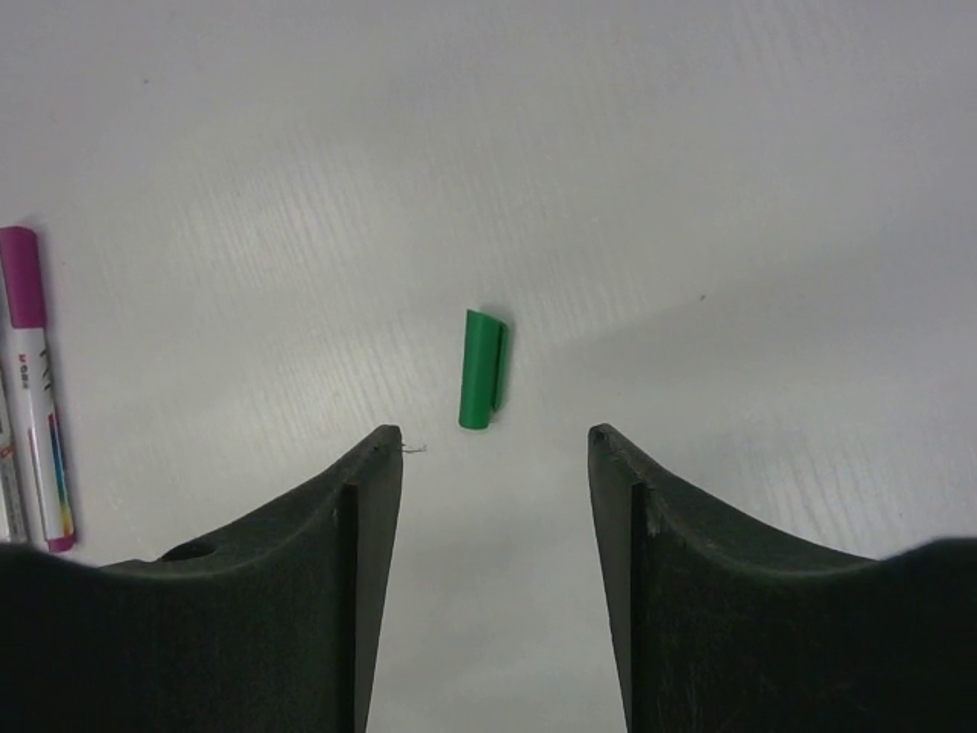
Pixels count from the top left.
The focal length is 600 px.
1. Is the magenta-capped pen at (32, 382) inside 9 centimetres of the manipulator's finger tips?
Nope
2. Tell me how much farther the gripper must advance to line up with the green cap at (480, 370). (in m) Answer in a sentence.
Looking down the gripper's axis, the fingertips are behind the green cap at (480, 370) by 0.05 metres.
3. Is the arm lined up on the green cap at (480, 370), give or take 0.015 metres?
Nope
